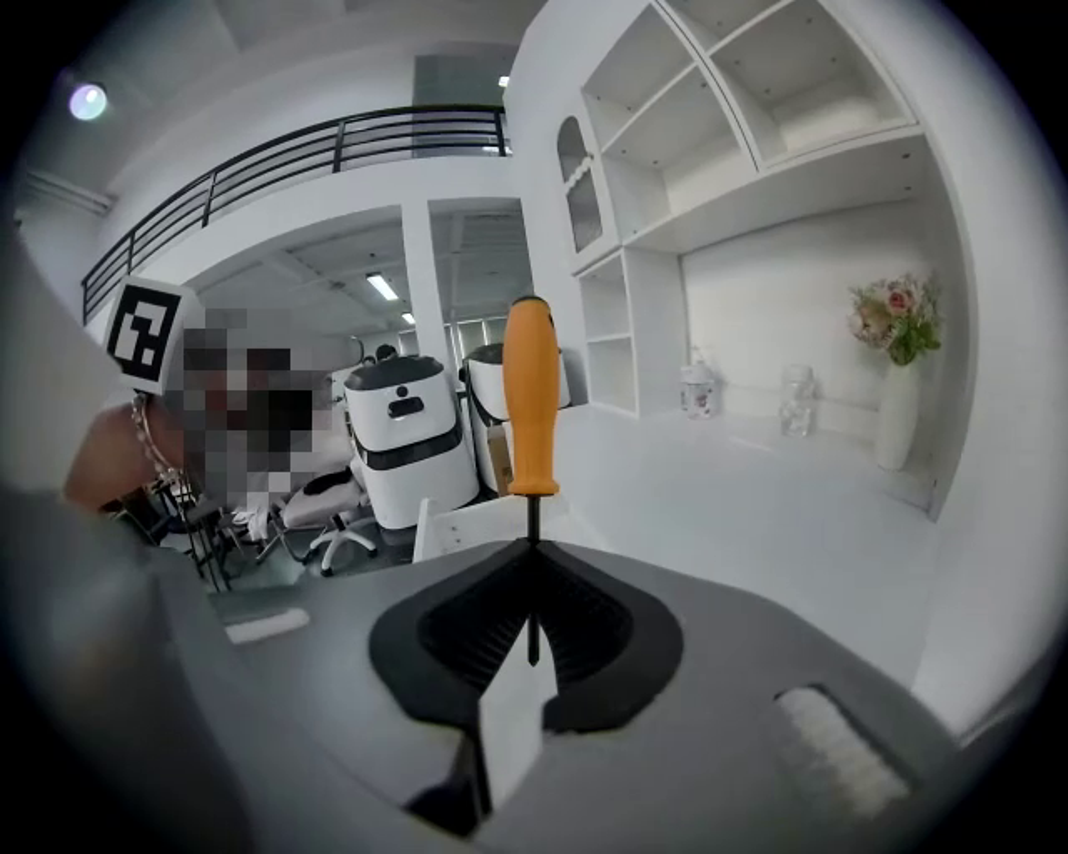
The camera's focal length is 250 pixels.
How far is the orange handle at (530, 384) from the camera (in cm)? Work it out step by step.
True size ≈ 9.1 cm
Opposite edges: (530, 297), (530, 494)
Size in the image = 494 − 297 = 197 px
Distance = focal length × true size ÷ size in the image = 250 × 9.1 ÷ 197 = 11.5 cm
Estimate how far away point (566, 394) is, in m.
1.38
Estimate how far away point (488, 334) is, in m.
4.43
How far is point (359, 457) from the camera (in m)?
1.10
